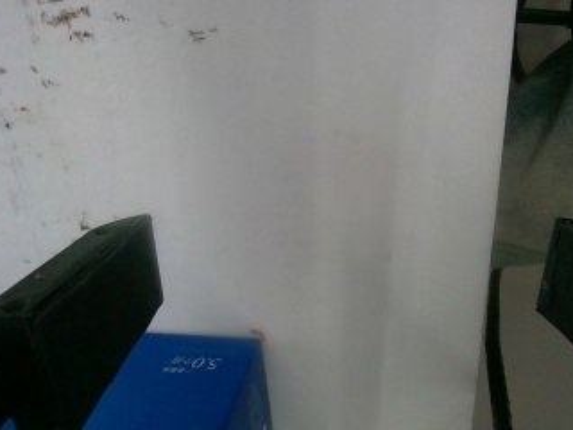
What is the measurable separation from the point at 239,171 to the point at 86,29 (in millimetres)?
114

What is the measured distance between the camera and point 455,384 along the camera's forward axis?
0.247 meters

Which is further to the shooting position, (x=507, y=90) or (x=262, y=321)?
(x=262, y=321)

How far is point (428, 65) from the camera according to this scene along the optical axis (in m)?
0.193

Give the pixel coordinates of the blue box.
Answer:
(190, 380)

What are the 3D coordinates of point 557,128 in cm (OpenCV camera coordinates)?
(22.3, -7.2, 30.5)

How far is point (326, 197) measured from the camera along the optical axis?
0.225 metres

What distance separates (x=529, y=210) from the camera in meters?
0.313

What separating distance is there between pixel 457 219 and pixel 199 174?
0.152 m

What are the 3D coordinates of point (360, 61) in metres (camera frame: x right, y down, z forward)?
(0.039, -0.079, 0.199)

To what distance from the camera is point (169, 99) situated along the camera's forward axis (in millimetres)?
225

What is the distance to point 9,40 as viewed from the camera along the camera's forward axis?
0.761 feet

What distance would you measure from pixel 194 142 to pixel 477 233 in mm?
171

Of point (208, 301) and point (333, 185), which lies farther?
point (208, 301)

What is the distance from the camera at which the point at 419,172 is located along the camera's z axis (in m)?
0.210

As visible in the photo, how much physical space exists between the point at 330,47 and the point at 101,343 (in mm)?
177

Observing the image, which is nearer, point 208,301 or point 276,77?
point 276,77

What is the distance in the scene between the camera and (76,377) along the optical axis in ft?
0.219
